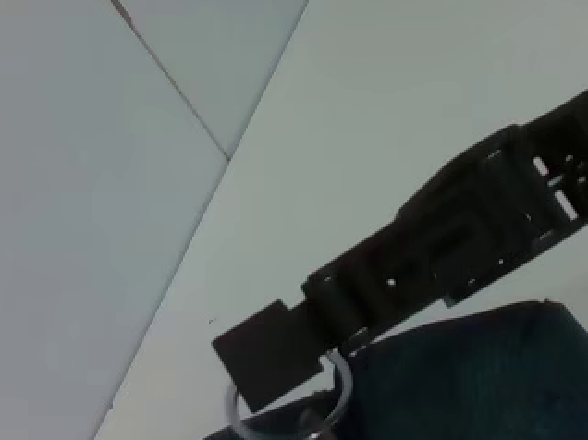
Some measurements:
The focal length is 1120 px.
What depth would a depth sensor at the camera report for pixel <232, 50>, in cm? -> 65.6 centimetres
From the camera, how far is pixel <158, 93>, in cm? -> 59.6 centimetres
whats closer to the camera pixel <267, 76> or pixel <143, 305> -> pixel <143, 305>
